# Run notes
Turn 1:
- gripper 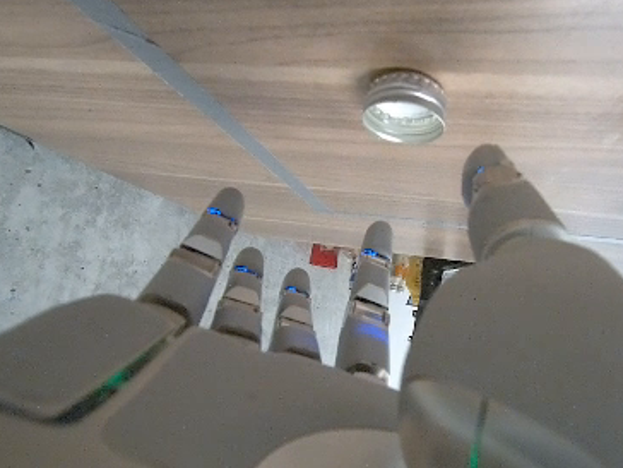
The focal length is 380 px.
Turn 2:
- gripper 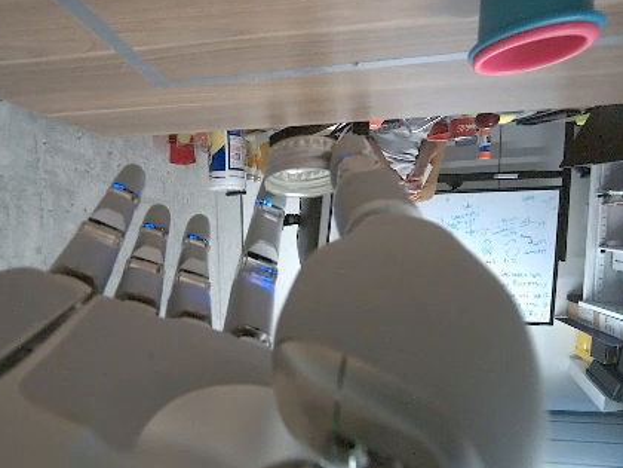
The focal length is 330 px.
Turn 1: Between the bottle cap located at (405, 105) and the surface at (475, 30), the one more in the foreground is the surface at (475, 30).
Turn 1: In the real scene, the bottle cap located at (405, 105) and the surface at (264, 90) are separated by 8 cm, point to point.
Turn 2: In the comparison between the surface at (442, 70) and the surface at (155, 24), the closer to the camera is the surface at (155, 24).
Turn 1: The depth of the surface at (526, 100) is 16 cm.
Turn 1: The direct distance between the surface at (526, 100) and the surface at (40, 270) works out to 43 cm.
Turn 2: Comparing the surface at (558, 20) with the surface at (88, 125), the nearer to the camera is the surface at (558, 20).
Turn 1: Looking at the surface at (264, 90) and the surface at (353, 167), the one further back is the surface at (353, 167).
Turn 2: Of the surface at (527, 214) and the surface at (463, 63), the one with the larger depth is the surface at (527, 214).
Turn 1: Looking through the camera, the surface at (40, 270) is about 41 cm away.
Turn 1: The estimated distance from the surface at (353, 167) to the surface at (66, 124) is 21 cm.
